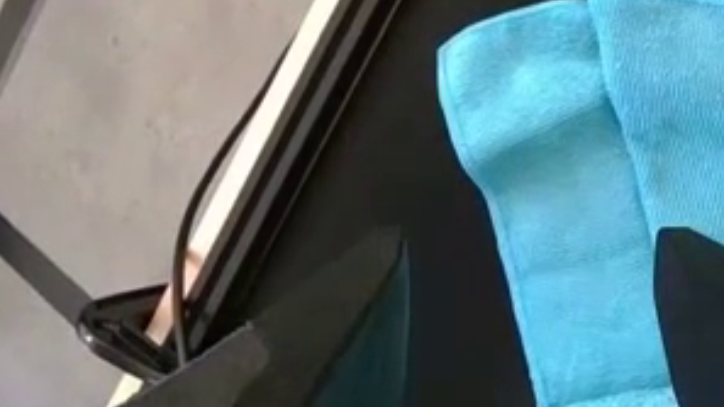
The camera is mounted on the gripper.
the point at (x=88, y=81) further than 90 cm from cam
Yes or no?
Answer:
yes
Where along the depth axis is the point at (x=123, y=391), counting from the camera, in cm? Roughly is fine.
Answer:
47 cm
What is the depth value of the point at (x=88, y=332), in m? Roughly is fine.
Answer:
0.44 m
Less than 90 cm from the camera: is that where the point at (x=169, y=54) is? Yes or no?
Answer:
no
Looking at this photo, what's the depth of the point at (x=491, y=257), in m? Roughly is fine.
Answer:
0.38 m
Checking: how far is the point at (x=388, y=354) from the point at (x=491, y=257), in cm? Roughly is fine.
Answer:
29 cm
